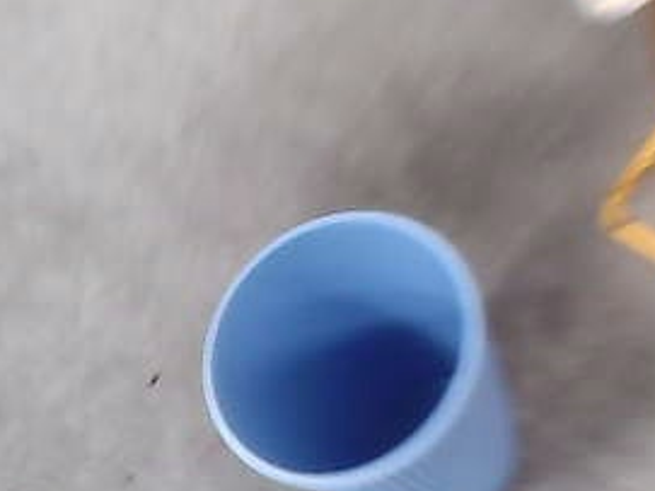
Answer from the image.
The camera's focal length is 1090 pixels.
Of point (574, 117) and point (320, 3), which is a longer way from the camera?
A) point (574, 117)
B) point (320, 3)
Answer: B
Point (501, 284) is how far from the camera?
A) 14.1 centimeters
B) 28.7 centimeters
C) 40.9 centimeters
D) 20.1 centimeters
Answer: C
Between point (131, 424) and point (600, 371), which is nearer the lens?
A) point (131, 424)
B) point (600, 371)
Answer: B
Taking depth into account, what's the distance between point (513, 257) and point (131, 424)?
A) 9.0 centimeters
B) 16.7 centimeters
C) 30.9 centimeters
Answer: B
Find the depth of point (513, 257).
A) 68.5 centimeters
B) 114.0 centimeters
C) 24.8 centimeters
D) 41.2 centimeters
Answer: D
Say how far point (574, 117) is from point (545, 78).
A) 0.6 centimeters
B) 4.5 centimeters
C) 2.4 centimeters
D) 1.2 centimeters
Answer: C
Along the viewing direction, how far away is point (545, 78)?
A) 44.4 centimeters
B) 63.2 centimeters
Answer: A
